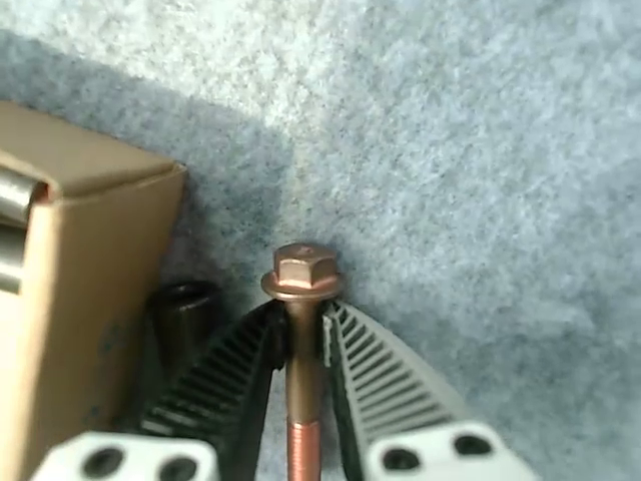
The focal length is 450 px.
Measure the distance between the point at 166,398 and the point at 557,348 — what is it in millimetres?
99

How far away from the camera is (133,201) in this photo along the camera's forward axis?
92 mm

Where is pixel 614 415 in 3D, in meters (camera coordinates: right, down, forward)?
(0.081, 0.049, 0.125)

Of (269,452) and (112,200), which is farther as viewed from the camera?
(269,452)

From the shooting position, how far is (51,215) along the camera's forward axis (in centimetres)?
6.9

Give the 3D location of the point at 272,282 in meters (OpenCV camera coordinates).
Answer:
(-0.012, 0.010, 0.113)

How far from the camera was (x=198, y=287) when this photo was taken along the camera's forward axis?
120 mm

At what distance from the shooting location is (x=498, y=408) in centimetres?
12.8

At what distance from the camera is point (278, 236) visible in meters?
0.12

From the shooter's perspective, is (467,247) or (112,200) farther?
(467,247)

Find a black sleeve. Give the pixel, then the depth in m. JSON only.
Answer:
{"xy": [187, 310], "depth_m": 0.112}

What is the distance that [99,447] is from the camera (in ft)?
0.24

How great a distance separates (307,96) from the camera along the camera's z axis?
0.11m

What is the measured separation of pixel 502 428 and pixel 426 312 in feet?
0.14

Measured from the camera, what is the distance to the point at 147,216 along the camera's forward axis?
0.333ft

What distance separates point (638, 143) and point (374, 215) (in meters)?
0.06

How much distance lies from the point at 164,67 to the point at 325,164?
1.77 inches

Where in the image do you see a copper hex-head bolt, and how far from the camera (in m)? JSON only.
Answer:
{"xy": [302, 274], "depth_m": 0.108}

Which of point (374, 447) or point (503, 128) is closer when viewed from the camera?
point (374, 447)

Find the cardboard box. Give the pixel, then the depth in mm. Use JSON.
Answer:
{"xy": [70, 291], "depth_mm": 80}
